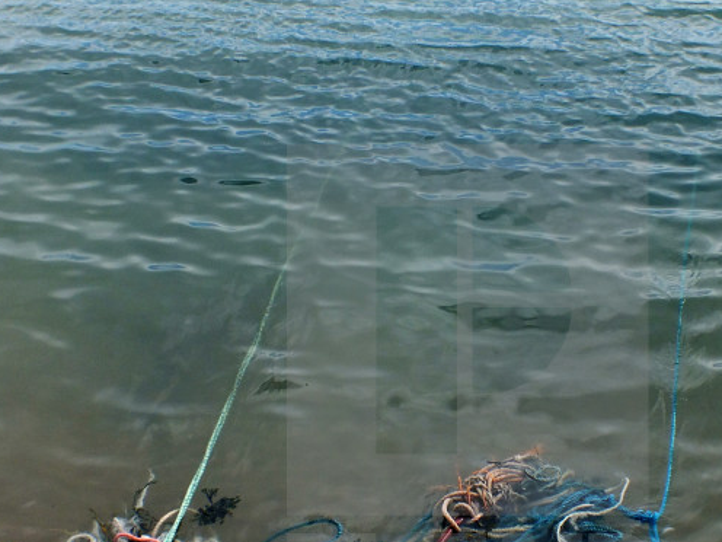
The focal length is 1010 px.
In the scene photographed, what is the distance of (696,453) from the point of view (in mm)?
5914

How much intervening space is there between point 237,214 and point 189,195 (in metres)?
0.54

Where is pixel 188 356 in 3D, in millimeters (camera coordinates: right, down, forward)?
(-1159, 585, 7041)

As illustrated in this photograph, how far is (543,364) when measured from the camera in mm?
6733

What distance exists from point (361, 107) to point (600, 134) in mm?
2357

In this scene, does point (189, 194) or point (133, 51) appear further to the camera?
point (133, 51)

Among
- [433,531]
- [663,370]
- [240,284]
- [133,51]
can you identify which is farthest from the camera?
[133,51]

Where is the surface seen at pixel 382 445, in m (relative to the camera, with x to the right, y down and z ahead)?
(0.14, 1.08, 6.24)

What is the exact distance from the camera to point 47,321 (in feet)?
24.5

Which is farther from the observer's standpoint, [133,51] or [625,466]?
[133,51]

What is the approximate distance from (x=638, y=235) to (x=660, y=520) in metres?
2.98

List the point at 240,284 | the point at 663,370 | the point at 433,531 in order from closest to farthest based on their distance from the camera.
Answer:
the point at 433,531
the point at 663,370
the point at 240,284

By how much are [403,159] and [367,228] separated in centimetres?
107

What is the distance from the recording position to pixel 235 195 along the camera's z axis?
8.88m

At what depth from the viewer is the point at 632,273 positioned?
7.48 meters

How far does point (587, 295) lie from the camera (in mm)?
7329

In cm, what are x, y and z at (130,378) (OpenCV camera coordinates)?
(-151, 71, 687)

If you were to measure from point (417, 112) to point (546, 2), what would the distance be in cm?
311

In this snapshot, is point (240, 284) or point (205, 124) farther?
point (205, 124)

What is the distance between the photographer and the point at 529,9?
461 inches

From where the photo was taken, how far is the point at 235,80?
10.7 meters

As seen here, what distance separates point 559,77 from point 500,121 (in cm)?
108

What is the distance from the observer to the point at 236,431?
637 cm
